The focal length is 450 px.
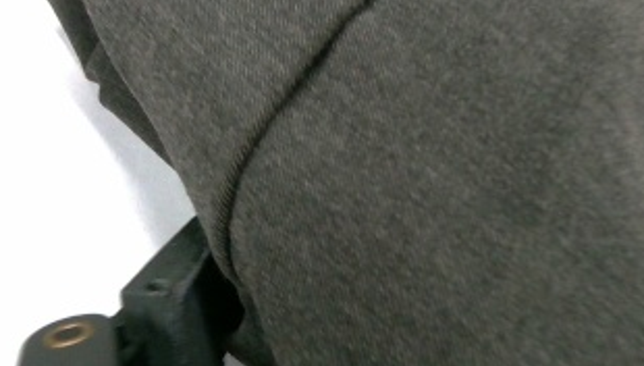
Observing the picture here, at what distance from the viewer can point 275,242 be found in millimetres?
69

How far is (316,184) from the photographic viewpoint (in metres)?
0.068

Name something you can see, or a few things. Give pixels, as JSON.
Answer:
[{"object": "thick cloth", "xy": [447, 159]}]

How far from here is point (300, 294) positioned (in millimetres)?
68

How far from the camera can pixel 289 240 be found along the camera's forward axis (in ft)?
0.225

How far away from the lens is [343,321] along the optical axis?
66mm

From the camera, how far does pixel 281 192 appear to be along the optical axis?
0.069 metres
